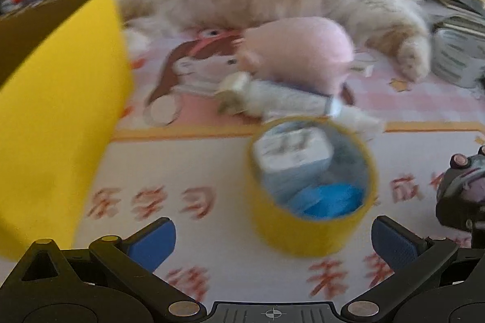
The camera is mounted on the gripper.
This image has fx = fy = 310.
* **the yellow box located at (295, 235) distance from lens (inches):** 6.7
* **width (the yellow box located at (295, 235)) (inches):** 3.0
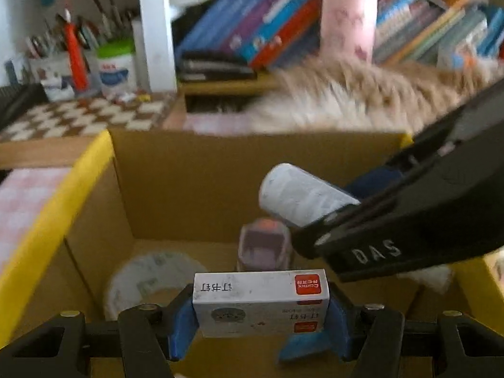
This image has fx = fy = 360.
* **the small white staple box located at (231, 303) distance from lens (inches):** 4.5
